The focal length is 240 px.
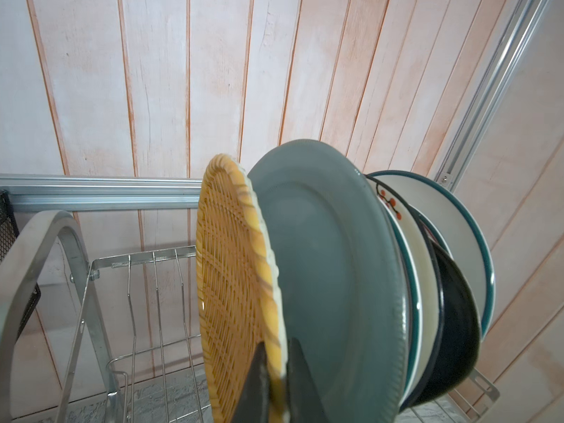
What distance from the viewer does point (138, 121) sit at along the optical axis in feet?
0.974

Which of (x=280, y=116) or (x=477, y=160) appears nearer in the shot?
(x=280, y=116)

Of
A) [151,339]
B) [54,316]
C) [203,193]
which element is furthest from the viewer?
[151,339]

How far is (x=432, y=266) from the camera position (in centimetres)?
14.7

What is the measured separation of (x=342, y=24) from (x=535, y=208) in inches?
18.43

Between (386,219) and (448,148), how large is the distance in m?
0.561

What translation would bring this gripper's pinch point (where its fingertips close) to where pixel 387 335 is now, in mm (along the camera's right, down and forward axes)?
(50, 1, 14)

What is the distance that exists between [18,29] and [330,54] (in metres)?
0.356

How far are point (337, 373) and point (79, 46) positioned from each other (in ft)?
1.206

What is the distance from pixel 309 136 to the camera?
40.2cm

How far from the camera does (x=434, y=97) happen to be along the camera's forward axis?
47.2cm

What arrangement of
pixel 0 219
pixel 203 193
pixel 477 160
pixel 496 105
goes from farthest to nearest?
1. pixel 477 160
2. pixel 496 105
3. pixel 0 219
4. pixel 203 193

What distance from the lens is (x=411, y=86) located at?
0.440 m

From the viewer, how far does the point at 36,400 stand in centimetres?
37.0

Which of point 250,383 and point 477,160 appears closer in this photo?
point 250,383

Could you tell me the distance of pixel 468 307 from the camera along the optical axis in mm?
147

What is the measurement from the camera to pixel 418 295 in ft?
0.430

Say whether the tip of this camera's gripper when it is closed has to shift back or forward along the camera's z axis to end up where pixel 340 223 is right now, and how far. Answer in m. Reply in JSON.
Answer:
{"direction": "forward", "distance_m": 0.049}

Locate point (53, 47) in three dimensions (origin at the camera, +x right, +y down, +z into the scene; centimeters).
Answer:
(-23.4, -15.8, 24.2)

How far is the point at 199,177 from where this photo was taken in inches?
13.99

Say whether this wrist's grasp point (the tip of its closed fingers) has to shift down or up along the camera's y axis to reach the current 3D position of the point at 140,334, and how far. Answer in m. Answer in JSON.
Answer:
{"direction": "down", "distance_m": 0.151}

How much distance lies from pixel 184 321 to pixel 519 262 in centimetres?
64.8

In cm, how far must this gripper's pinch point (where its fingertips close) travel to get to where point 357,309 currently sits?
5.2

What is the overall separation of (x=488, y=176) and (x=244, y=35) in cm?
54.3

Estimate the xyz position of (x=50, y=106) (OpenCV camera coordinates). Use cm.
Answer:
(-25.5, -10.8, 25.9)

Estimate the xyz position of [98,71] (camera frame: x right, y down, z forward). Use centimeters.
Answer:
(-20.4, -14.6, 26.3)

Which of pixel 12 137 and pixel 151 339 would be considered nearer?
pixel 12 137
